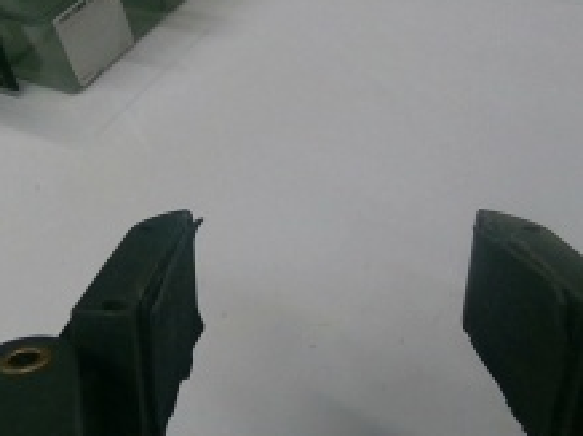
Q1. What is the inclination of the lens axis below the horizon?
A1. 47°

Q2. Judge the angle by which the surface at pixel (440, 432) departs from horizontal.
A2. 0°

